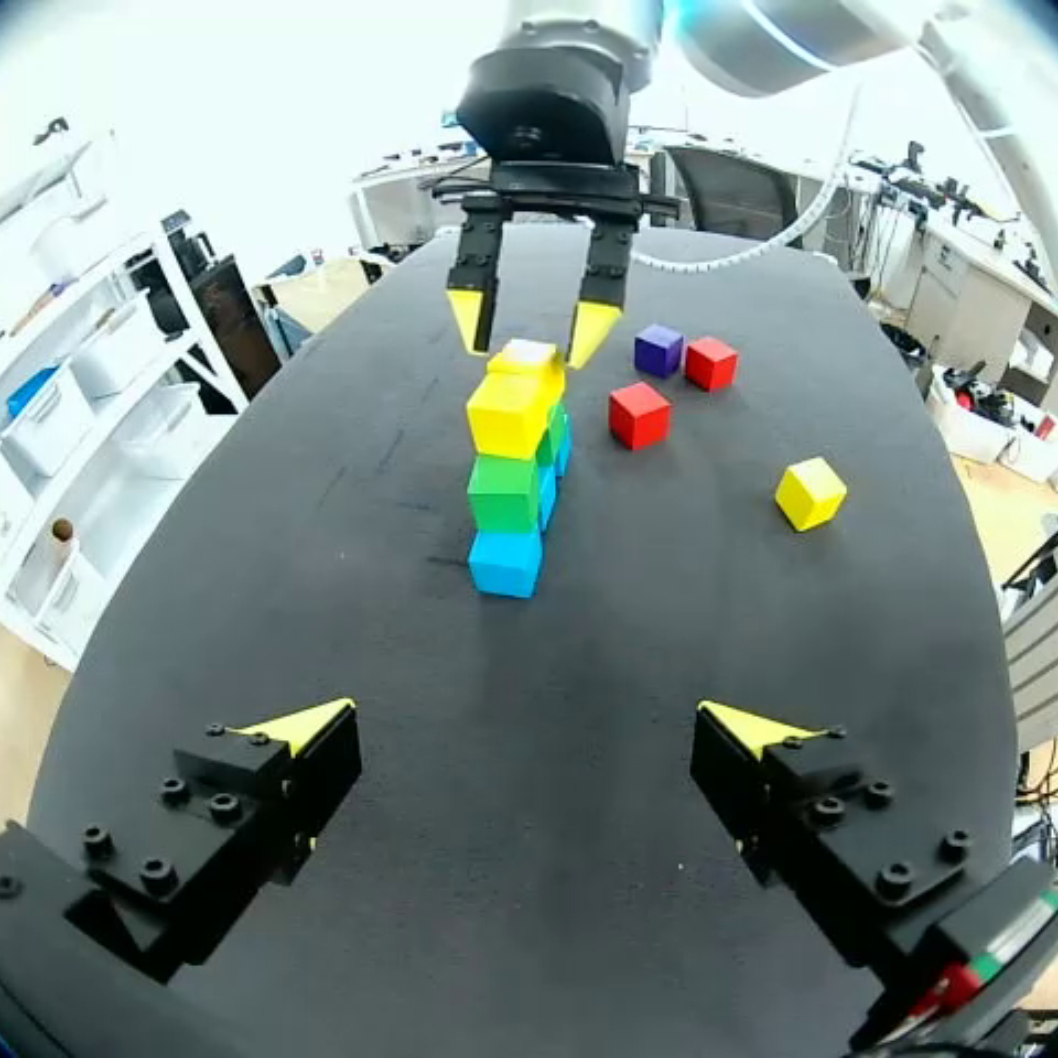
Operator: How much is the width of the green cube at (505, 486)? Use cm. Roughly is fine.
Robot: 3 centimetres
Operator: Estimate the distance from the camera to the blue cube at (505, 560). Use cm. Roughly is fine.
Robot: 23 centimetres
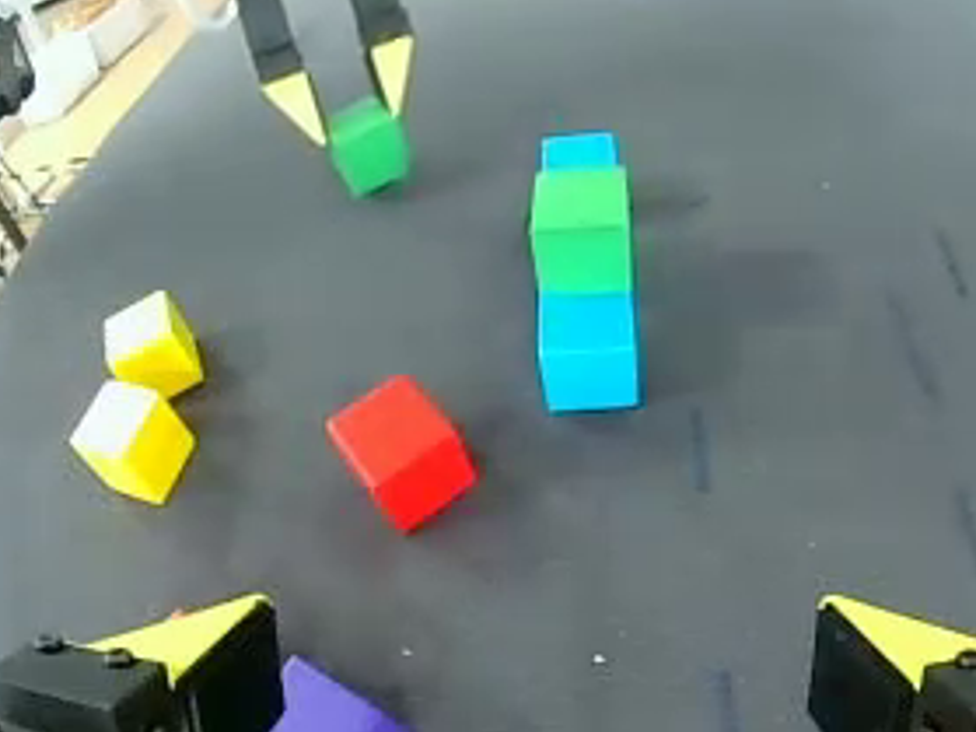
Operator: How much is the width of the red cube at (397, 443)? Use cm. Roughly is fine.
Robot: 3 centimetres
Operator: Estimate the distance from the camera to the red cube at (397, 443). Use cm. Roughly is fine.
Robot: 21 centimetres
